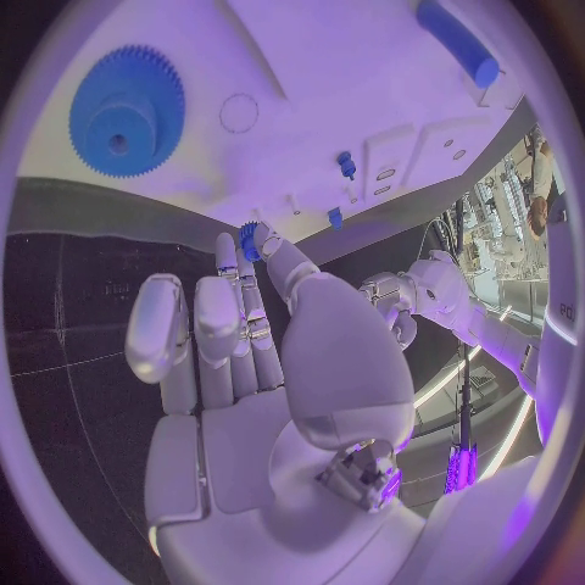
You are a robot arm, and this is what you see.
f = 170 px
<question>Let me know the depth of the spot at pixel <304, 228>. (Unit: centimetres)</question>
<answer>The camera is 27.4 cm from the spot at pixel <304, 228>.</answer>
<question>Which sits further from the lens, the spot at pixel <200, 156> or the spot at pixel <393, 167>?</question>
<answer>I think the spot at pixel <393, 167>.</answer>
<question>Give me the depth of the spot at pixel <380, 254>. (Unit: centimetres)</question>
<answer>64.5 cm, roughly.</answer>
<question>please estimate depth for the spot at pixel <368, 176>
(Unit: centimetres)</question>
<answer>The depth is 15.4 cm.</answer>
<question>Compute the norm of the vector from the spot at pixel <406, 146> to the spot at pixel <200, 156>. (Unit: centimetres)</question>
<answer>Straight line: 18.6 cm.</answer>
<question>Looking at this photo, what's the depth of the spot at pixel <299, 239>? (Unit: centimetres)</question>
<answer>The spot at pixel <299, 239> sits about 32.3 cm away.</answer>
